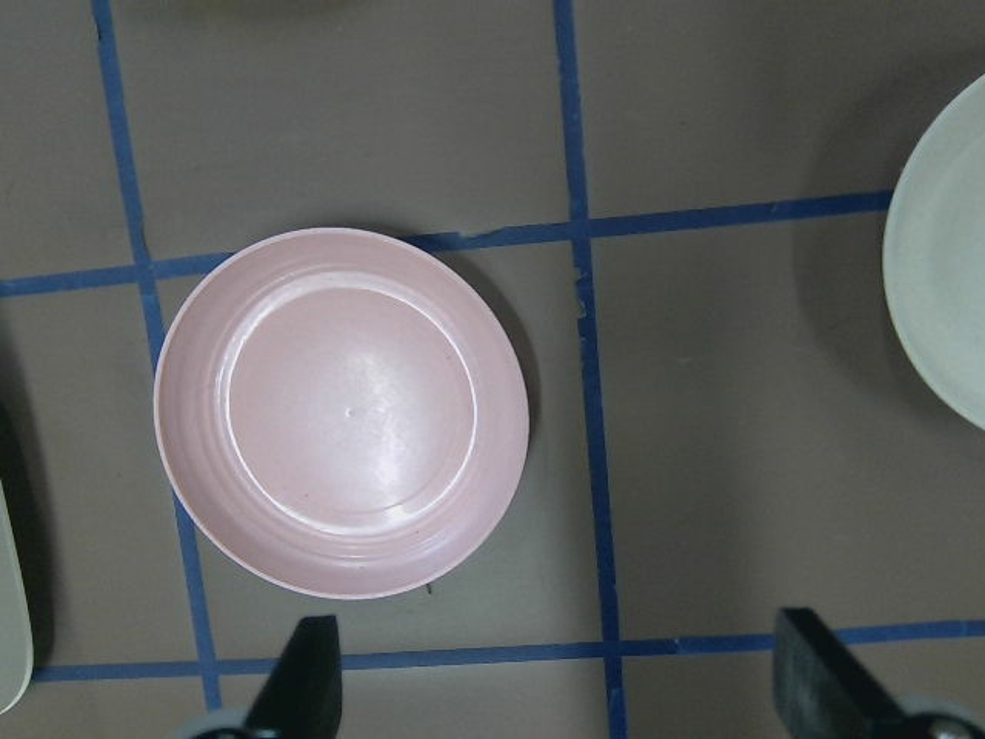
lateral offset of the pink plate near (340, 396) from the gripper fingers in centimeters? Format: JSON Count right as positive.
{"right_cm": -10.2}
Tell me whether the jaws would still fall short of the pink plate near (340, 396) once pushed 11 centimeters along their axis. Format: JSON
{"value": true}
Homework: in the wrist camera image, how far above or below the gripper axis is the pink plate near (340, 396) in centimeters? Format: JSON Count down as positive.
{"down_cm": -1.6}
